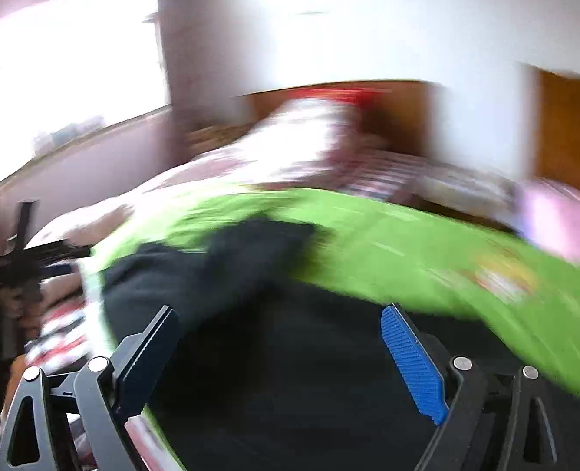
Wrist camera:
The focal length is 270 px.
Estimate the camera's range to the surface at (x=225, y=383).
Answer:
~23.6cm.
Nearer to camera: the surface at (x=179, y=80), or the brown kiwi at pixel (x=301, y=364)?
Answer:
No brown kiwi in view, so I can't say.
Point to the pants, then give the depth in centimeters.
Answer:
(x=281, y=361), 25.6cm
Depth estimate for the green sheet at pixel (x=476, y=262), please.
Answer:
~33.7cm.
